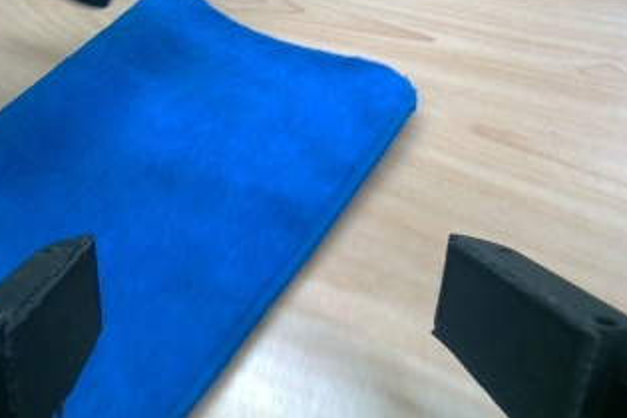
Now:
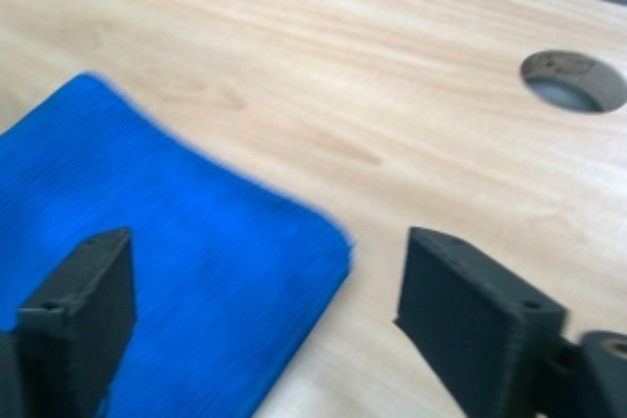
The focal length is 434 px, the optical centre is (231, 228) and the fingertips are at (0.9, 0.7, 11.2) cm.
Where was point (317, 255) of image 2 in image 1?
[382, 96]
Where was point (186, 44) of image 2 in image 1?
out of view
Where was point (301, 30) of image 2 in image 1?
out of view
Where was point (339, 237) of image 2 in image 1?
[403, 81]
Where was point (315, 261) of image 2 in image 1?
[383, 100]
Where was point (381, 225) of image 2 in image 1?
[438, 83]
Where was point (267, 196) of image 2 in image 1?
[335, 59]
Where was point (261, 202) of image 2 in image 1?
[329, 68]
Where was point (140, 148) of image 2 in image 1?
[218, 37]
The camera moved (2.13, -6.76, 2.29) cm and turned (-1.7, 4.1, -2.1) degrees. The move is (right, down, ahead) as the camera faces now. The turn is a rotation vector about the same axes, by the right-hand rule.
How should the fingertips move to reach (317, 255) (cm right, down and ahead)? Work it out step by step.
Same point in image 1: (382, 96)
Lens distortion: small
Corrected for the turn = (382, 96) rotated by (1.7, -4.1, 2.1) degrees = (354, 90)
Parallax in y = 90 - 255 = -165 px
Pixels from centre = 90 - 228 = -138 px
Depth = (focal length × move down - pixels from centre × move ahead) / parallax = (434 × (-6.76) - (-138) × 2.29) / (-165) = (-2933.84 - (-316.02)) / (-165) = -2617.82 / (-165) = 15.9 cm
Right of the camera = (x - centre x) × depth / focal length = (317 - 231) × 15.9 / 434 = 3.2 cm
Down from the camera = (y - centre y) × depth / focal length = (255 - 228) × 15.9 / 434 = 1.0 cm
From the fingertips = (right, down, depth) - fingertips = (3.2, 1.0, 15.9) - (0.9, 0.7, 11.2) = (2.3, 0.3, 4.7) cm
Between the fingers? no
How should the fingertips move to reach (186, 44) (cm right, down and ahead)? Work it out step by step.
Same point in image 1: out of view, so can't triangulate
Depth by eye ≈ 24.7 cm
Right of the camera = (x - centre x) × depth / focal length = (186 - 231) × 24.7 / 434 = -2.6 cm
Down from the camera = (y - centre y) × depth / focal length = (44 - 228) × 24.7 / 434 = -10.5 cm
From the fingertips = (right, down, depth) - fingertips = (-2.6, -10.5, 24.7) - (0.9, 0.7, 11.2) = (-3.5, -11.2, 13.5) cm
Between the fingers? no
